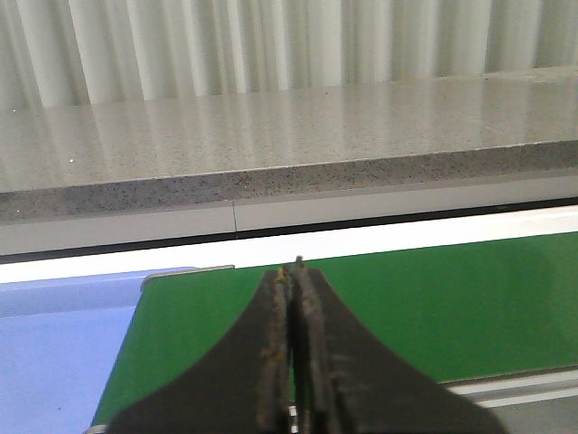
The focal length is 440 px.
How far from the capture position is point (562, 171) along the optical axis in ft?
1.95

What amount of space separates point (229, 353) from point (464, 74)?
114.6cm

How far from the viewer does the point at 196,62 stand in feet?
3.31

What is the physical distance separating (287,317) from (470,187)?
55.8 centimetres

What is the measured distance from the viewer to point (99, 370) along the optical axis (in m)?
0.37

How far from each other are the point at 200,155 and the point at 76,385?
330 millimetres

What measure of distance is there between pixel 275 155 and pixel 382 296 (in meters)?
0.30

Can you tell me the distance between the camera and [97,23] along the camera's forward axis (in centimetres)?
98.5

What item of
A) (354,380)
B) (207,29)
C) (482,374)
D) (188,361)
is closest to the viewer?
(354,380)

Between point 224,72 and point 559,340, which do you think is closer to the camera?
point 559,340

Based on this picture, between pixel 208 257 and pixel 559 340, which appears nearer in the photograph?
pixel 559 340

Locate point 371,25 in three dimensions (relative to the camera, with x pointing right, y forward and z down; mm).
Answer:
(191, 1037, -398)

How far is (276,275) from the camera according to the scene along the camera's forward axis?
116 mm

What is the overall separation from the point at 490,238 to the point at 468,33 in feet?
2.28

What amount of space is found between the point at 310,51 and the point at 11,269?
0.77 m

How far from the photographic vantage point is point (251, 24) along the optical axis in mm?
1012

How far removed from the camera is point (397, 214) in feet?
1.99

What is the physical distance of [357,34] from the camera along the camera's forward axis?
1059 mm

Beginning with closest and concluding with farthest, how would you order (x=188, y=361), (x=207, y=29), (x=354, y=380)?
1. (x=354, y=380)
2. (x=188, y=361)
3. (x=207, y=29)

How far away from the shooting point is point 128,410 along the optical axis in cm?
6.0

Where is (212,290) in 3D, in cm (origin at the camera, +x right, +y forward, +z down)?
(-6.2, 35.5, 7.5)

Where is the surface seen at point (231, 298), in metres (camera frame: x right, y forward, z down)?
(-0.045, 0.343, 0.079)

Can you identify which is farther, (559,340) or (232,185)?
(232,185)
